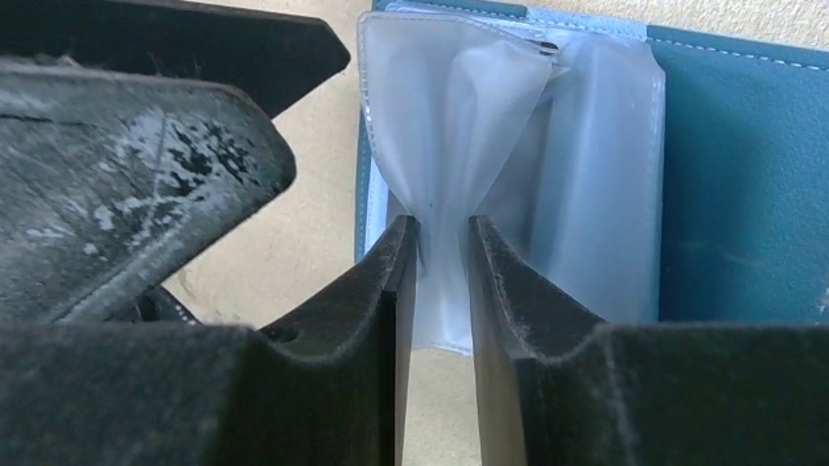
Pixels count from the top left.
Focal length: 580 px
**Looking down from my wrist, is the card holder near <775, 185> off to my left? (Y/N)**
N

